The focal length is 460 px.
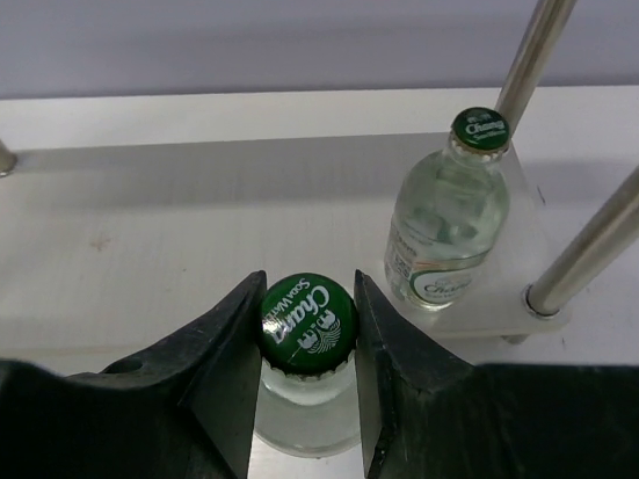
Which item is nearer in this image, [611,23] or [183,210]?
[183,210]

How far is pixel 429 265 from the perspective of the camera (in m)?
0.275

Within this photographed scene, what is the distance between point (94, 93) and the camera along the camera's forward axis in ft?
1.820

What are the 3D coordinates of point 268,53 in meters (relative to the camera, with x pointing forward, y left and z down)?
(0.510, 0.058, -0.210)

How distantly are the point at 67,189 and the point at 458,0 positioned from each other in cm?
42.5

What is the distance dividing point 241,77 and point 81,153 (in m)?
0.204

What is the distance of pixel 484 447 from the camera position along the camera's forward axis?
0.099 feet

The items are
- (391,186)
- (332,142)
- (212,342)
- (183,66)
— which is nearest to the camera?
(212,342)

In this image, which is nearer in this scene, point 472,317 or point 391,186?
point 472,317

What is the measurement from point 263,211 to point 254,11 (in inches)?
8.92

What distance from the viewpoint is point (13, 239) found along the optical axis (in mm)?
382

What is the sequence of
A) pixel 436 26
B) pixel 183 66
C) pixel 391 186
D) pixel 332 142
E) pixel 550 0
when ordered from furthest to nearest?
pixel 183 66 → pixel 436 26 → pixel 332 142 → pixel 391 186 → pixel 550 0

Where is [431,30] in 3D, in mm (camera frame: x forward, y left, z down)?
(489, -123, -229)

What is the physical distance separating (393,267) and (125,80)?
0.418 m

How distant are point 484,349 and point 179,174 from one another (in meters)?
0.313

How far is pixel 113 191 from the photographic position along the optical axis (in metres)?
0.405

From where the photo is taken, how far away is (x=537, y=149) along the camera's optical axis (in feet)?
1.672

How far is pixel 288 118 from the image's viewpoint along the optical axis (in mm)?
533

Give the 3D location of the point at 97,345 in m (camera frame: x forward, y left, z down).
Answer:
(0.335, 0.162, 0.077)

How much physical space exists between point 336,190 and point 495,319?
6.60 inches

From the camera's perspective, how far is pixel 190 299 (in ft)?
1.154

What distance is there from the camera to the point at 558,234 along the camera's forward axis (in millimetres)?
452

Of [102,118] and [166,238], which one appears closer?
[166,238]
